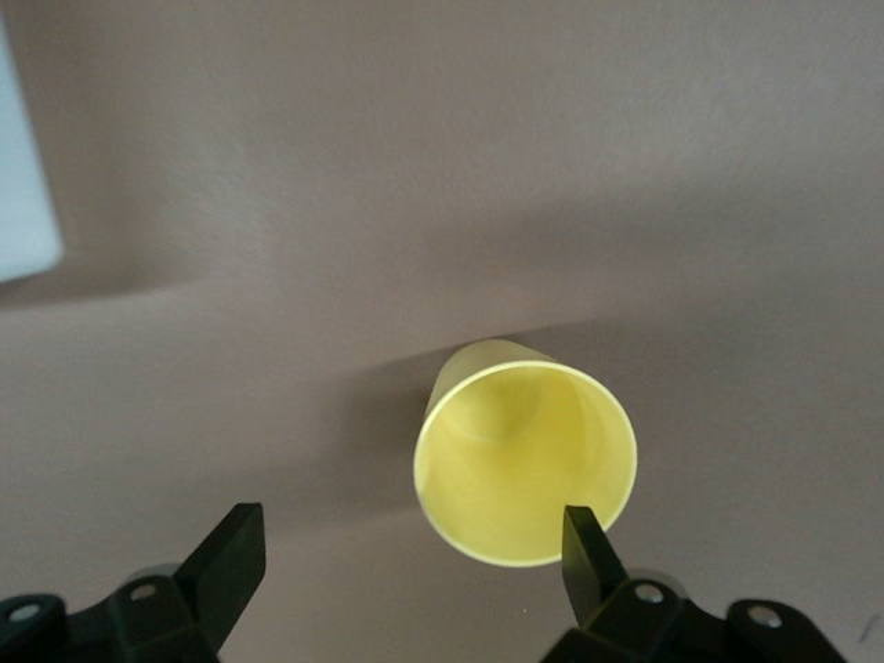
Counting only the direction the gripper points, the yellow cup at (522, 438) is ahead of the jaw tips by 9 cm.
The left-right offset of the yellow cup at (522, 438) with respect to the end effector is 5 cm right.
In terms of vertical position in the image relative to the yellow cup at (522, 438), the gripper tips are further down.
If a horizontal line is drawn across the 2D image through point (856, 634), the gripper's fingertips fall above it.
